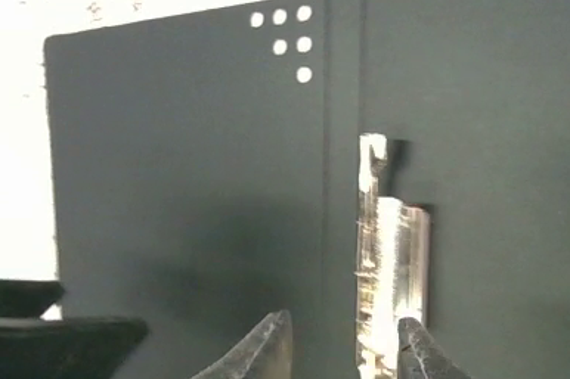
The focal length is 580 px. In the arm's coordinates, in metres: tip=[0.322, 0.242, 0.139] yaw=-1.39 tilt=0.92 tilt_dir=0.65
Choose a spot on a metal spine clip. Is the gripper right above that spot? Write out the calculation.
Metal spine clip: at (390, 227)
Spot straight below the gripper: (498, 277)
Offset right in the picture: about -0.052 m
Offset up in the picture: about 0.022 m
Picture right, in the arm's axes = (cos(yaw), sin(yaw)) = (cos(-1.39), sin(-1.39)) = (0.180, -0.984)
Picture up, in the arm's axes = (-sin(yaw), cos(yaw)) = (0.984, 0.180)
Move = offset right * picture right + offset up * picture up = -0.052 * (0.180, -0.984) + 0.022 * (0.984, 0.180) = (0.012, 0.055) m
New position = tip + move = (0.322, 0.242) + (0.012, 0.055) = (0.334, 0.297) m
Length of the move = sqrt(0.012^2 + 0.055^2) = 0.056 m
Lined up (within 0.02 m)? 0.056 >= 0.02, so no
